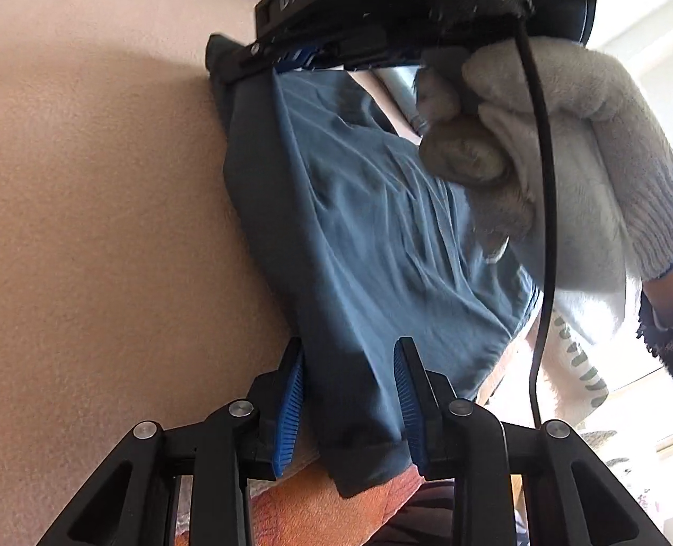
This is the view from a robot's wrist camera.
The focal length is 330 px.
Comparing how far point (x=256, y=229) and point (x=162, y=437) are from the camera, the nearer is point (x=162, y=437).
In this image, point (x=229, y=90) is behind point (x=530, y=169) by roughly 3.4 inches.
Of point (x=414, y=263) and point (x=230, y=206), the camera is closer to point (x=230, y=206).
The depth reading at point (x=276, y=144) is 5.4 inches.
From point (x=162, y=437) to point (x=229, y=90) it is 6.5 inches.
